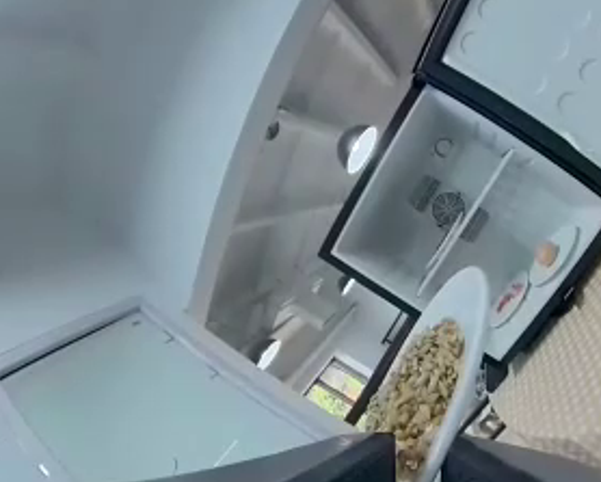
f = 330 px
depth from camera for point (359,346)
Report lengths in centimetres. about 443 cm
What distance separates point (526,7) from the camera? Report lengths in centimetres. about 35 cm
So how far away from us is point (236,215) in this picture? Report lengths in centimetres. about 202 cm
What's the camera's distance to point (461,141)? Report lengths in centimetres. about 70 cm
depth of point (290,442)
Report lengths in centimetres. about 154 cm
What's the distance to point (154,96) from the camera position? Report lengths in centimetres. about 199 cm
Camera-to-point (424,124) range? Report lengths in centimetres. about 64 cm
